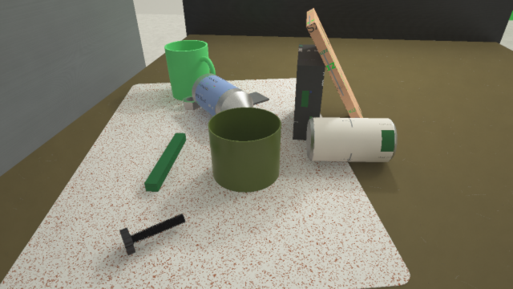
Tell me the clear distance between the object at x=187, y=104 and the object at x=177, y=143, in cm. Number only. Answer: 11.7
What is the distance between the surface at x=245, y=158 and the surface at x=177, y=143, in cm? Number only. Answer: 16.2
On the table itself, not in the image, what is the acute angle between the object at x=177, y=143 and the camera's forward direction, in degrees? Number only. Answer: 6
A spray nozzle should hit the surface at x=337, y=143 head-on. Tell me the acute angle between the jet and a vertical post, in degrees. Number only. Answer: 69
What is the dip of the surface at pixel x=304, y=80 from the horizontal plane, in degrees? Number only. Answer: 90
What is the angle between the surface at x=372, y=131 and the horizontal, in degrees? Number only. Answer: 36
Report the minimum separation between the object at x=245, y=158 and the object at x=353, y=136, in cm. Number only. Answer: 4.5
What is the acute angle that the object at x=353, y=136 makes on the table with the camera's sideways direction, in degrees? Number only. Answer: 3
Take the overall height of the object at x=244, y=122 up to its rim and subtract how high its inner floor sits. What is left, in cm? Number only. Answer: 7.7
